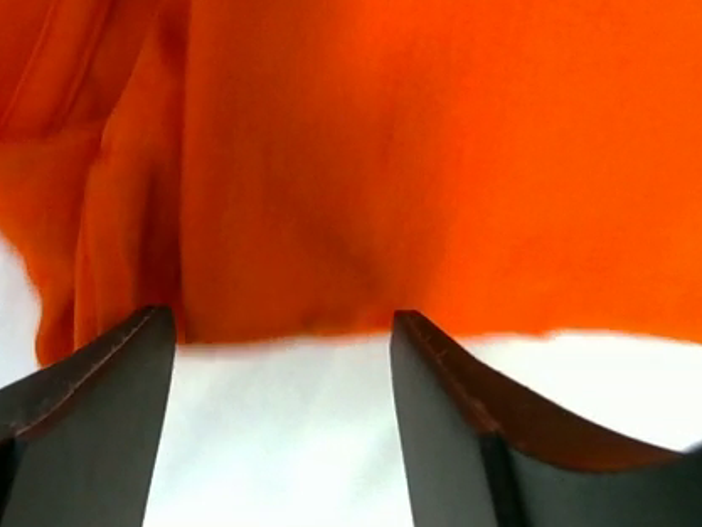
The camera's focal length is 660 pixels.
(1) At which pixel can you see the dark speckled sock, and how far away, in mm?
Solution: I don't see a dark speckled sock.
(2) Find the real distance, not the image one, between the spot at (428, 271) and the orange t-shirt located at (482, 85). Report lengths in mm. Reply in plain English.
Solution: Straight-line distance, the spot at (428, 271) to the orange t-shirt located at (482, 85): 45 mm.
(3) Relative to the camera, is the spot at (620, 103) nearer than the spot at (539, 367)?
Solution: Yes.
